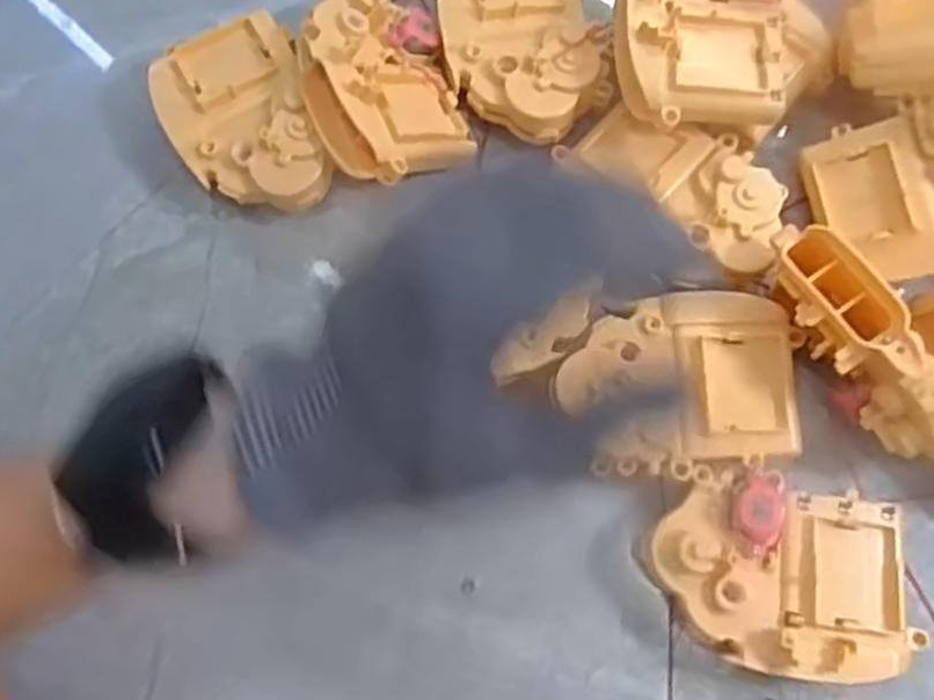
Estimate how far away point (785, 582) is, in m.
0.32
